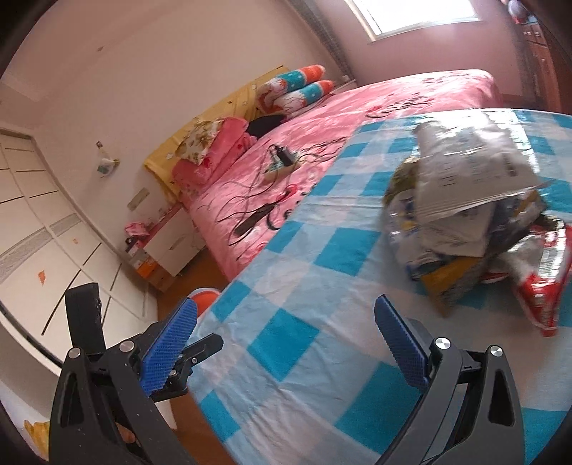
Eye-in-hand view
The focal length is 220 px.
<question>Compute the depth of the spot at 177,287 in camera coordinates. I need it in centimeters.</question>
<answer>Roughly 175.2 centimeters from the viewpoint.</answer>
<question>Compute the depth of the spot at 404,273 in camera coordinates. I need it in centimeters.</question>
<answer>Roughly 16.2 centimeters from the viewpoint.</answer>
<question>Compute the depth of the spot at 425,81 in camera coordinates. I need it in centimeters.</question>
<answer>Roughly 85.9 centimeters from the viewpoint.</answer>
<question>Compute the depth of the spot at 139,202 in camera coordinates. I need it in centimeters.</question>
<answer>Roughly 178.5 centimeters from the viewpoint.</answer>
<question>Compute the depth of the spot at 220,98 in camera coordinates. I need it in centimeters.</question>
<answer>Roughly 190.2 centimeters from the viewpoint.</answer>
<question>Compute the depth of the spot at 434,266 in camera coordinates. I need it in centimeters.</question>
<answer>Roughly 12.7 centimeters from the viewpoint.</answer>
